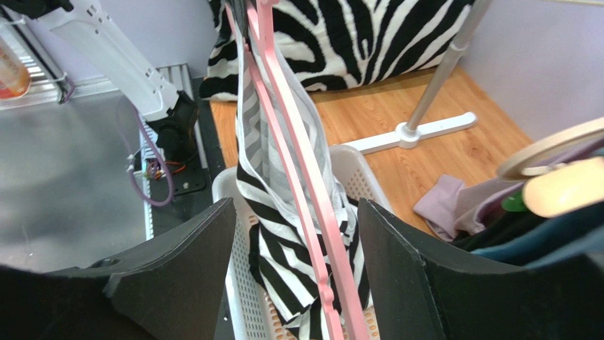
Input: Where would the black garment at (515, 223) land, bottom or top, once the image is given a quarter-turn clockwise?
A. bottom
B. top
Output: A.
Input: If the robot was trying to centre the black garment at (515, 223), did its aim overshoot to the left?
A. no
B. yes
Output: B.
